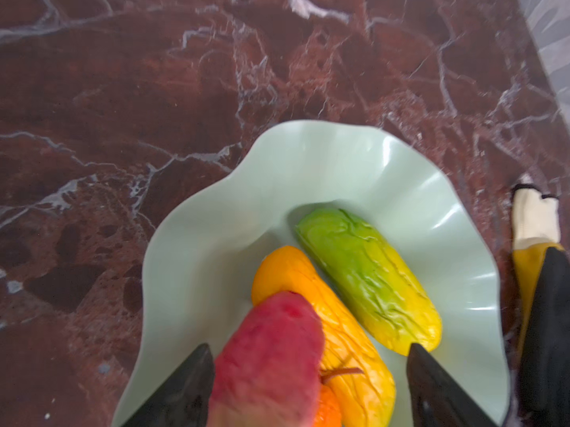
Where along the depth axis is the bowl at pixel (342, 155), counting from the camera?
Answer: 16.5 centimeters, roughly.
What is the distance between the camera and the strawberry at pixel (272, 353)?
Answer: Somewhere near 11.3 centimeters.
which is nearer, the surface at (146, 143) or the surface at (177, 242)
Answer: The surface at (177, 242) is closer to the camera.
